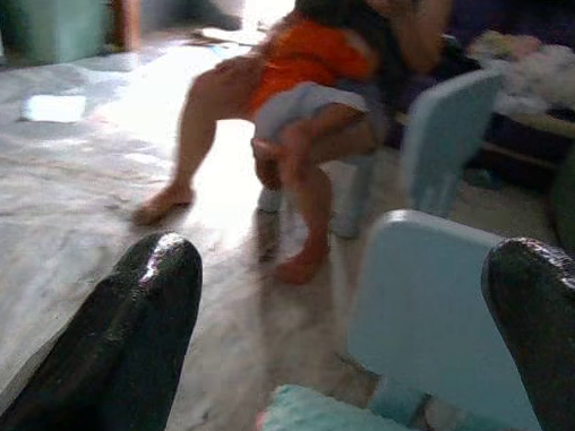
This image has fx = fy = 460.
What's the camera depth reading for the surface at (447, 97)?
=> ~741 millimetres.
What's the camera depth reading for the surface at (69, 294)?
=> ~1098 millimetres.
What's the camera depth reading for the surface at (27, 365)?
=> ~64 millimetres.
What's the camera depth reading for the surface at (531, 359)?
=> ~82 millimetres.
